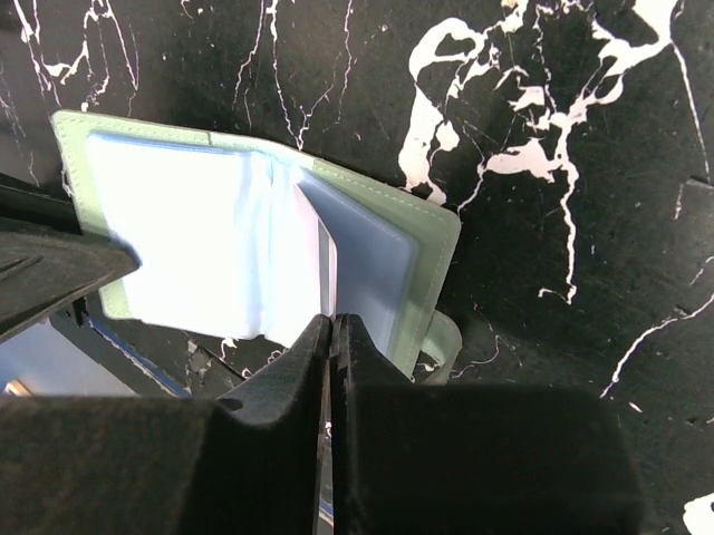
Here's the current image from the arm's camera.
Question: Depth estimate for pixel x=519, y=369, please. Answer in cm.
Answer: 15.9 centimetres

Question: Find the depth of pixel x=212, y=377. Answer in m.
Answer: 0.289 metres

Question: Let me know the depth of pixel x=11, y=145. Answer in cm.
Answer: 27.3 centimetres

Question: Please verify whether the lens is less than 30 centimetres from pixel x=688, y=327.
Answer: yes

